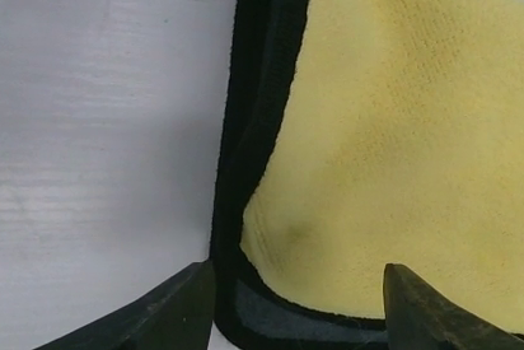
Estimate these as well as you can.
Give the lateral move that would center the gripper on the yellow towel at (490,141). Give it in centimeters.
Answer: Maybe 7.2 centimeters right.
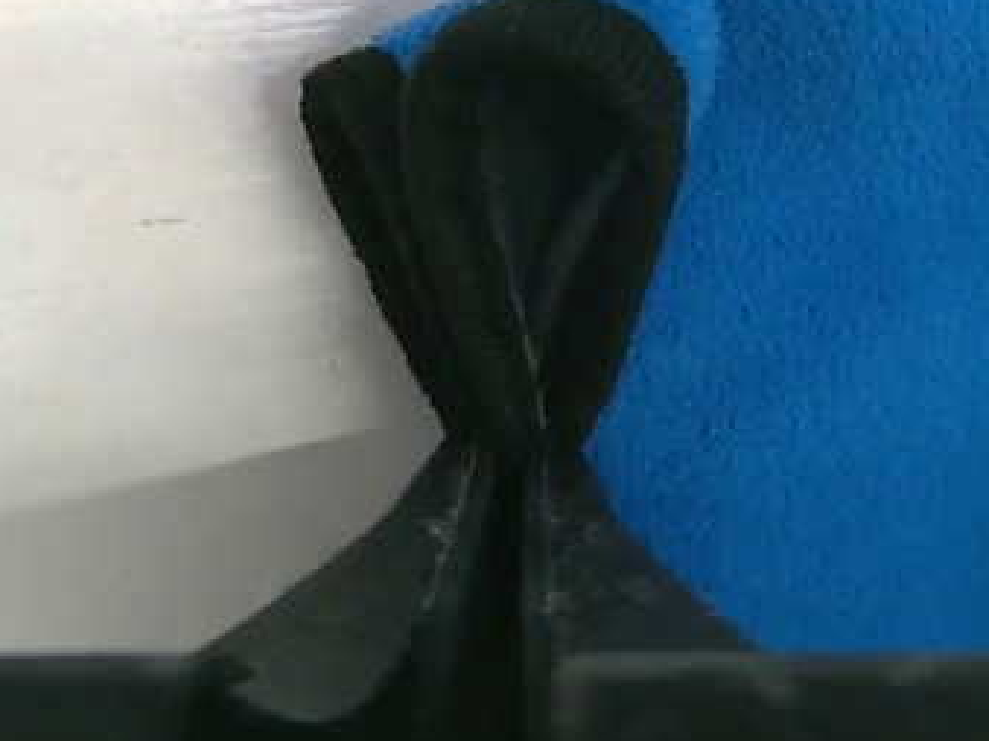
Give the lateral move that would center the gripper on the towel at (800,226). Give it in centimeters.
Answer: Maybe 3.6 centimeters right.
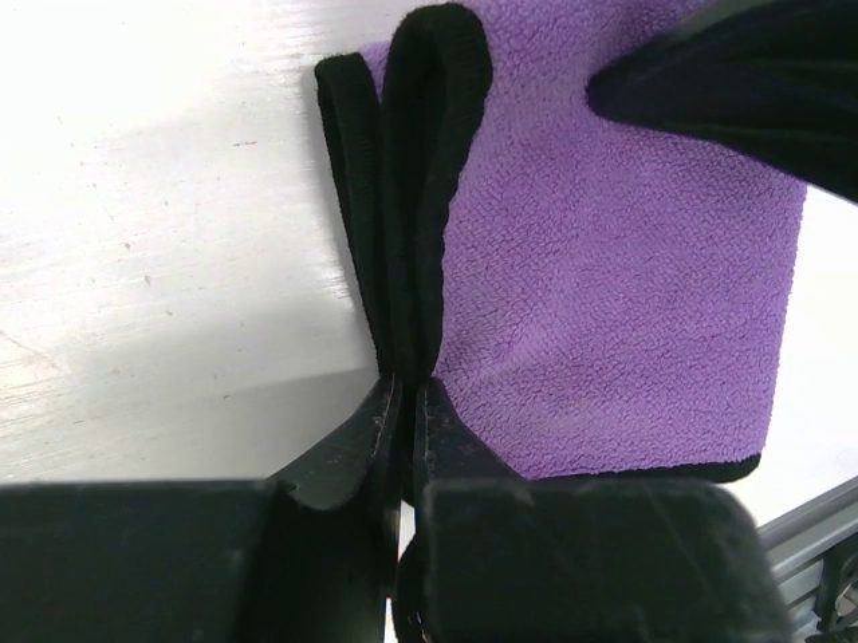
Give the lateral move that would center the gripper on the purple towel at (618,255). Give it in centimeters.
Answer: Maybe 5.7 centimeters right.
